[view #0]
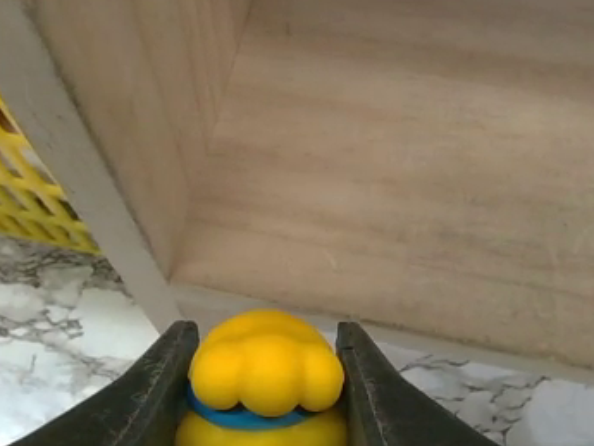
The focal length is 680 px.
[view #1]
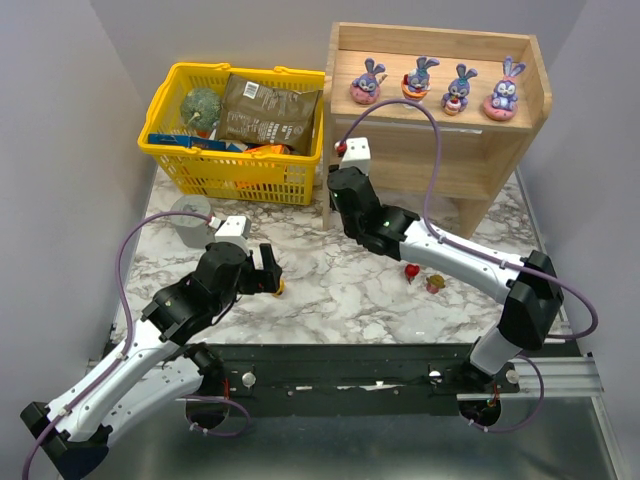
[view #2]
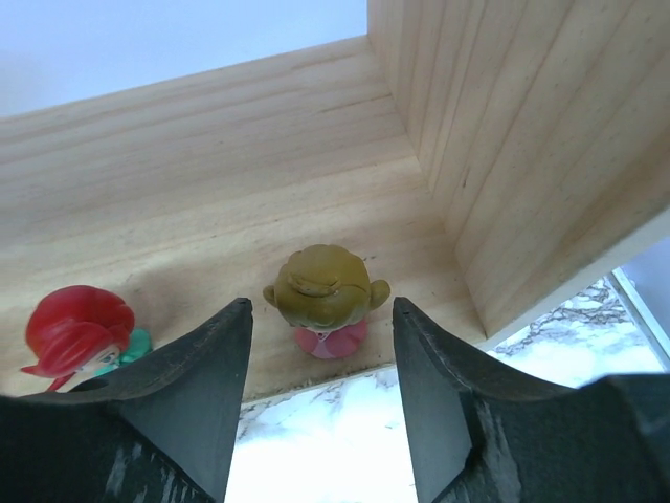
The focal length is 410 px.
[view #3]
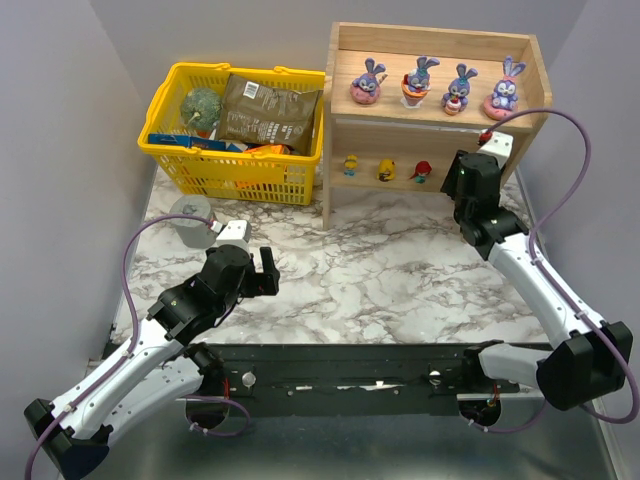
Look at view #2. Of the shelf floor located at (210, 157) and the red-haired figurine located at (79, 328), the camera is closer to the red-haired figurine.
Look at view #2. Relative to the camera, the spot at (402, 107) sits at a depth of 22.1cm.
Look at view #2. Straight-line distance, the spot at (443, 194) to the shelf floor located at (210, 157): 12.8cm.
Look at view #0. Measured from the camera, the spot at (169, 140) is 15.8cm away.
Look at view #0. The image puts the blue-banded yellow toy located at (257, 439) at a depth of 10.6cm.
